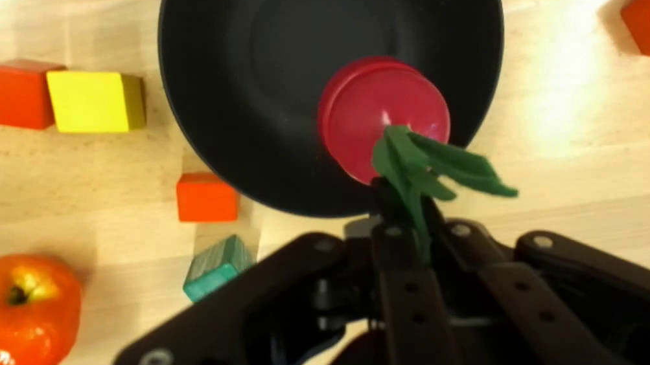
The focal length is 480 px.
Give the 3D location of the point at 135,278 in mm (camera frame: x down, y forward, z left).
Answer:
(70, 344, 138)

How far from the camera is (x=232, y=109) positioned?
28.3cm

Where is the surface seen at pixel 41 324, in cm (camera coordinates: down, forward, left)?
(8.5, 28.1, 16.9)

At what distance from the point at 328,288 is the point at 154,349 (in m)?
0.05

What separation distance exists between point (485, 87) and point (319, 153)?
4.22 inches

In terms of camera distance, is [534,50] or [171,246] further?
[171,246]

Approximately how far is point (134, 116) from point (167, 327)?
8.64 inches

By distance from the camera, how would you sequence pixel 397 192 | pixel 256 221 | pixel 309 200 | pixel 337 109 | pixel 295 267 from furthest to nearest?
pixel 256 221
pixel 309 200
pixel 337 109
pixel 397 192
pixel 295 267

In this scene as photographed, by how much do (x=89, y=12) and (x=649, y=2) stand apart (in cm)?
33.2

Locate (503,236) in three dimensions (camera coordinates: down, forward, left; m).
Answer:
(0.041, 0.356, -0.133)

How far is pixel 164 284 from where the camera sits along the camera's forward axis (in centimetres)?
34.7

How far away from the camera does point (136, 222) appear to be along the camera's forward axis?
329 mm

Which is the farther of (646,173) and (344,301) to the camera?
(646,173)

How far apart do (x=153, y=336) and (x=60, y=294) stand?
0.25m

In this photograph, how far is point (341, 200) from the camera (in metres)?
0.28

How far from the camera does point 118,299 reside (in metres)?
0.35

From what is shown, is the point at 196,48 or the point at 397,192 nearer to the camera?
the point at 397,192

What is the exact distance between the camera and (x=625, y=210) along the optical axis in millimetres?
356

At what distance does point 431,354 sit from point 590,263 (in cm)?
6.0

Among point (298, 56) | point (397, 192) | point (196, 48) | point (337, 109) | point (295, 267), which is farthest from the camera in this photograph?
point (298, 56)

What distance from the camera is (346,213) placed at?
267 millimetres

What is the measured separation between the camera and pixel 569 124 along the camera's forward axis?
0.33m

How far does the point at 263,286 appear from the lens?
102 mm
